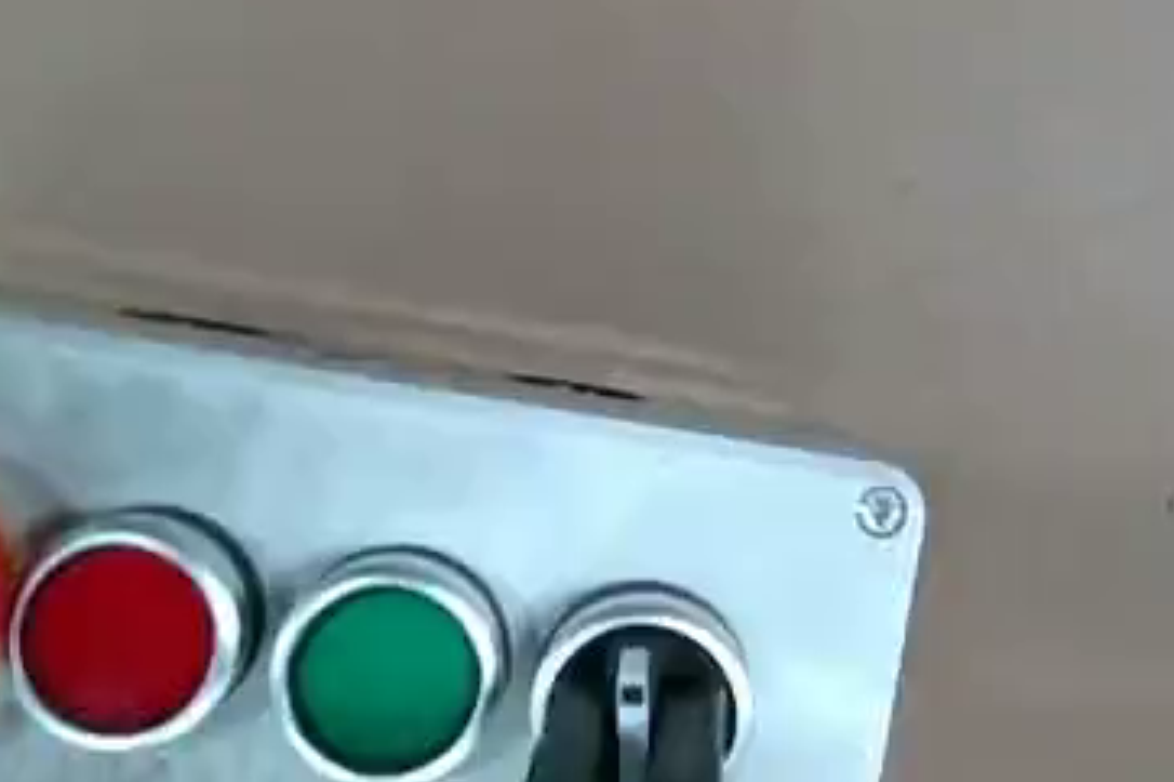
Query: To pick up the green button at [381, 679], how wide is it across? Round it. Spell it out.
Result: Two centimetres
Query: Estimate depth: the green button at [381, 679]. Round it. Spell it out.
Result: Sixteen centimetres
